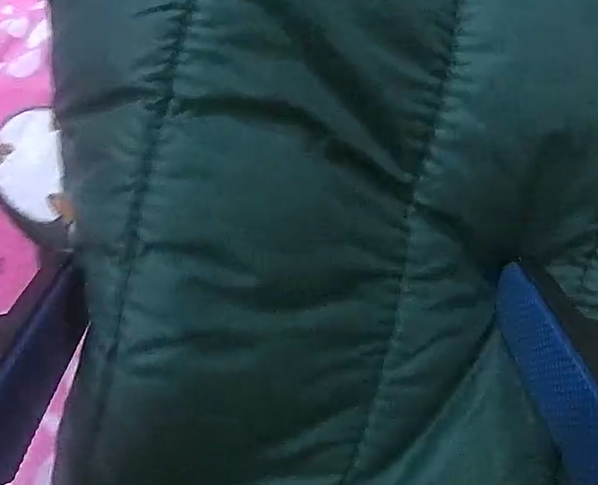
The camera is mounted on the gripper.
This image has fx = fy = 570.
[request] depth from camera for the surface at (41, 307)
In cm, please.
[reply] The camera is 9.1 cm from the surface at (41, 307).
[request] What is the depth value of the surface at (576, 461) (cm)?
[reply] Looks like 7.9 cm.
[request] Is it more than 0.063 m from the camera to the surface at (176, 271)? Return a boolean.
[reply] True
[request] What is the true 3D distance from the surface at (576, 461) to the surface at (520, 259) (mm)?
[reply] About 45 mm apart.
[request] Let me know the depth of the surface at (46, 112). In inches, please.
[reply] About 6.1 in.
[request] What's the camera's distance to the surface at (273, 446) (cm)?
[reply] It's about 10.0 cm away.
